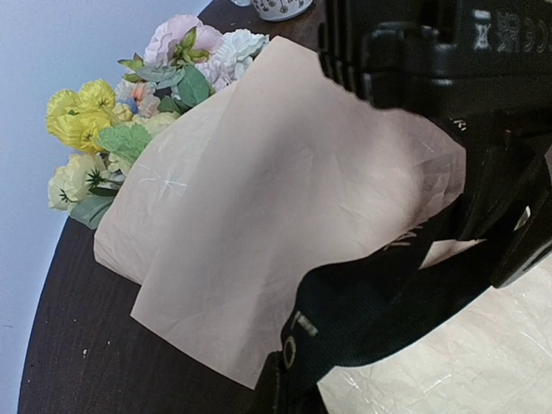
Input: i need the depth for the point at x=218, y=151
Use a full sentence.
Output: The estimated depth of the point at x=218, y=151 from the camera is 191 mm.
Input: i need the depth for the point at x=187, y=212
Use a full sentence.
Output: The estimated depth of the point at x=187, y=212 from the camera is 184 mm.
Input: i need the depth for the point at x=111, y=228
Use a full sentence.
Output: The estimated depth of the point at x=111, y=228 from the camera is 210 mm.
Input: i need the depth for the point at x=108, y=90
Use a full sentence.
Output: The estimated depth of the point at x=108, y=90 from the camera is 248 mm.
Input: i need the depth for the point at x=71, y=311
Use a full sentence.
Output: The estimated depth of the point at x=71, y=311 from the camera is 300 mm.
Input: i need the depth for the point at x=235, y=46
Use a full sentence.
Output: The estimated depth of the point at x=235, y=46 from the camera is 252 mm.
